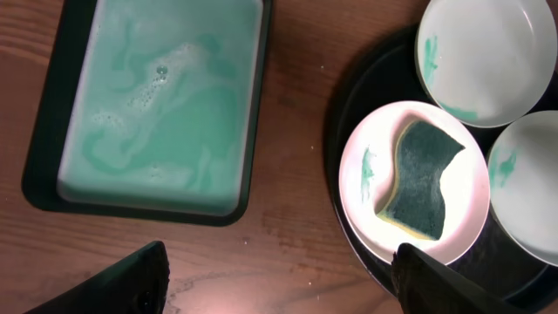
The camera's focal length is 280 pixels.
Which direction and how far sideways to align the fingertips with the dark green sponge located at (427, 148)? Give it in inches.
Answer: 6.1 right
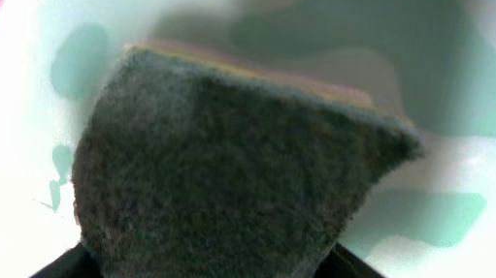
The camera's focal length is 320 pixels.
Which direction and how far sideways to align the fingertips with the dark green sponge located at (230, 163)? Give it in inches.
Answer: 0.2 right
